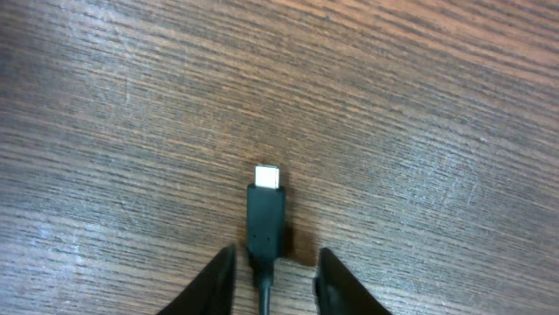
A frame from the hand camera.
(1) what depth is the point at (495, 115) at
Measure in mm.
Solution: 96 millimetres
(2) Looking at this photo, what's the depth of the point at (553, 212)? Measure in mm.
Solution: 105 millimetres
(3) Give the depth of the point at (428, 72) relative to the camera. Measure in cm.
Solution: 9.0 centimetres
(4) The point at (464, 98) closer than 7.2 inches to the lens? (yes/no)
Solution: yes
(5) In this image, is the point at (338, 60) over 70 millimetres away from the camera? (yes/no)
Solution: yes
